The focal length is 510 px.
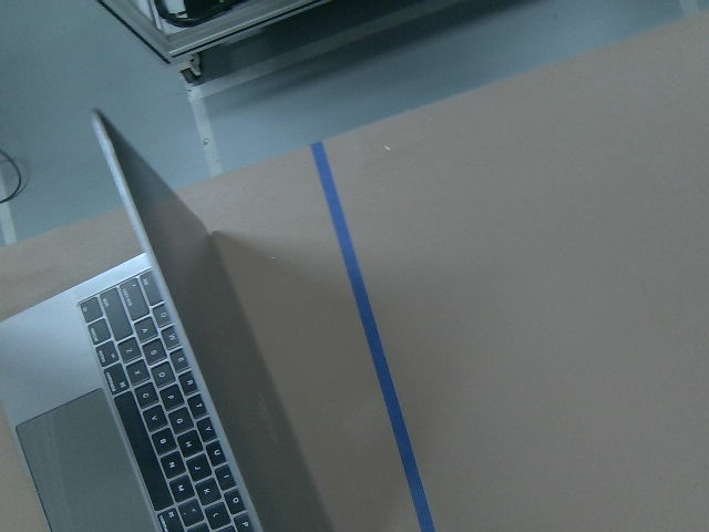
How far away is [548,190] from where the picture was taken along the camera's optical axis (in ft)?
1.252

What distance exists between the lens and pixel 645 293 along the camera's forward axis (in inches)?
14.46

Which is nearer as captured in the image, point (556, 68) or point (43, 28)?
point (556, 68)

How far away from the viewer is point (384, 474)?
38.6cm

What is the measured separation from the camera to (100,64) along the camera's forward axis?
1.294 meters

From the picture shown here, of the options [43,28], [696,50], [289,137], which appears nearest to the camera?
[696,50]

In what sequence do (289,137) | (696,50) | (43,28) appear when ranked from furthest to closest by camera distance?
(43,28)
(289,137)
(696,50)

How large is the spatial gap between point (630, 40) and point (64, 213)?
4.232 feet

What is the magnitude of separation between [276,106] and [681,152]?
3.300 ft

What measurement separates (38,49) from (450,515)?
1494 mm

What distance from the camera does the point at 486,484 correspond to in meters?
0.376

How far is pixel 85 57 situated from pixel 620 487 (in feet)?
4.771

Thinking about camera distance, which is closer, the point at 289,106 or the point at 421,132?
the point at 421,132

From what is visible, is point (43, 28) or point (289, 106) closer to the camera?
point (289, 106)

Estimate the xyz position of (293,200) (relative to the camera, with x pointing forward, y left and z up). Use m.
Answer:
(0.409, 0.049, 0.054)

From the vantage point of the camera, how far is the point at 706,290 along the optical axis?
0.361 m

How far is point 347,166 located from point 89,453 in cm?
30.3

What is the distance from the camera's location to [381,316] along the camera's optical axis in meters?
0.395

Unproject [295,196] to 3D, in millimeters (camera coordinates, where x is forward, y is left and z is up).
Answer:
(409, 47, 57)

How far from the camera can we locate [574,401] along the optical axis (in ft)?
1.217

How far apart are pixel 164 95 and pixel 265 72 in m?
0.260

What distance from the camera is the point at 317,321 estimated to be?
1.313 feet

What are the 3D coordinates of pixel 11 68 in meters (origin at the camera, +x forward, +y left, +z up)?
(1.325, 0.890, 0.519)
